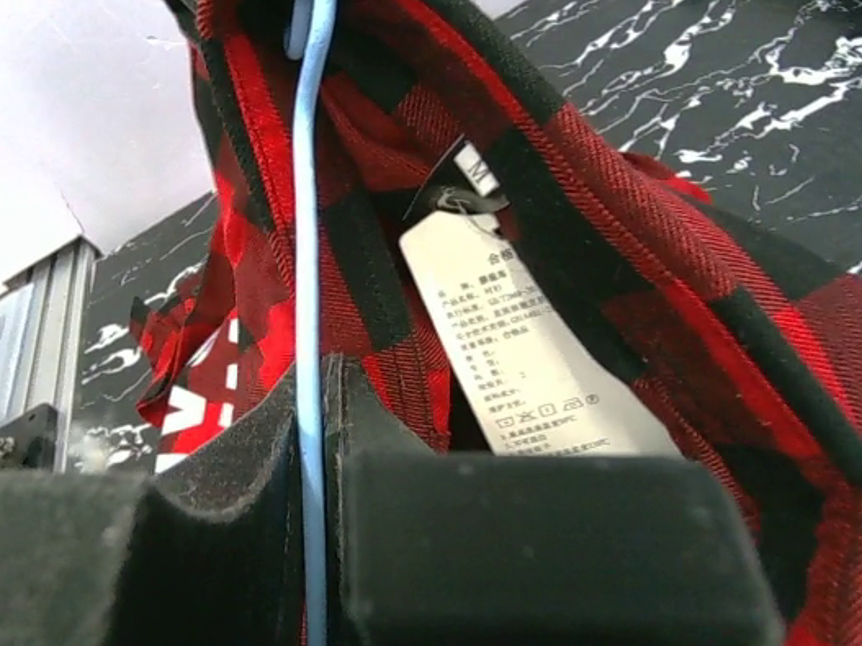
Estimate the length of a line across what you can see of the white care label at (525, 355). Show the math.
Real size ≈ 2.8 cm
Endpoints: (470, 401), (565, 324)
Size in the image = sqrt((565 - 470)^2 + (401 - 324)^2) = 122 px
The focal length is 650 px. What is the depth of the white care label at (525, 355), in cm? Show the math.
Depth = focal length * real size / size in the image = 650 * 2.8 / 122 = 14.9 cm
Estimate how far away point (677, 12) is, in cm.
44.1
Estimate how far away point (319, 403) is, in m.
0.109
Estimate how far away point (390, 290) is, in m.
0.142
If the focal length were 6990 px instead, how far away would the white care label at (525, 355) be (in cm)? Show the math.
Depth = focal length * real size / size in the image = 6990 * 2.8 / 122 = 160.4 cm
